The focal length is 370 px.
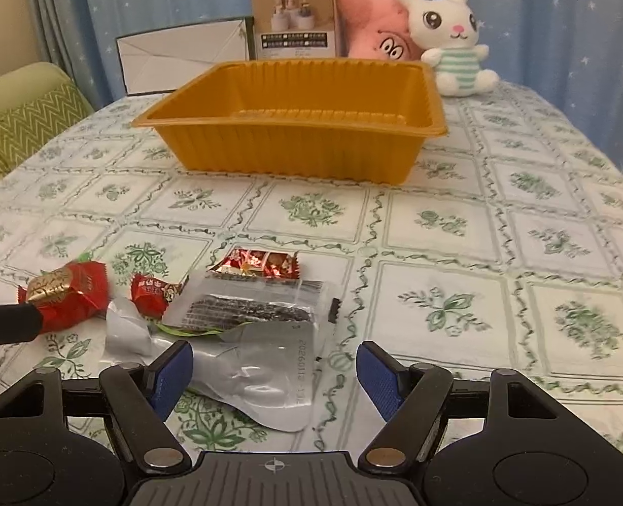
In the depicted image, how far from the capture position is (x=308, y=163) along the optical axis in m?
0.314

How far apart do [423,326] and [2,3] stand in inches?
73.60

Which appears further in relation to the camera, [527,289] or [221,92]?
[221,92]

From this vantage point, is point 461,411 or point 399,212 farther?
point 399,212

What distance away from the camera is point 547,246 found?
0.799ft

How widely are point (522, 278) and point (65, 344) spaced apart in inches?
11.38

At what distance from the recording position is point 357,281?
0.225 metres

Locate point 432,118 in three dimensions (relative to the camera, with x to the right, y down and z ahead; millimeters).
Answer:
(95, -103, 271)

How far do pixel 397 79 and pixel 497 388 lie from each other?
1.331 feet

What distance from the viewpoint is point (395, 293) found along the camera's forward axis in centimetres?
21.7

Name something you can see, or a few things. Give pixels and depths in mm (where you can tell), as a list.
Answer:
- red foil candy [260,262]: 220 mm
- small red candy [153,295]: 199 mm
- clear seaweed packet [250,308]
- orange tray [301,155]: 308 mm
- silver wrapper [265,378]: 166 mm
- gold label [52,286]: 186 mm

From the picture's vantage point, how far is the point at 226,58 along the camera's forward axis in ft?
1.830

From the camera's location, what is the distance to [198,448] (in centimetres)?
14.6

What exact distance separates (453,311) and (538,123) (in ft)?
1.289

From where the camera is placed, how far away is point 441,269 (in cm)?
23.1

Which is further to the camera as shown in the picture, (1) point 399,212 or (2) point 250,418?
(1) point 399,212

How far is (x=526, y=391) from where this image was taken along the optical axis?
0.252 ft

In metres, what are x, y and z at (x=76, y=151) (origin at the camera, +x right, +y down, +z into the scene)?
(-0.316, -0.141, 0.431)
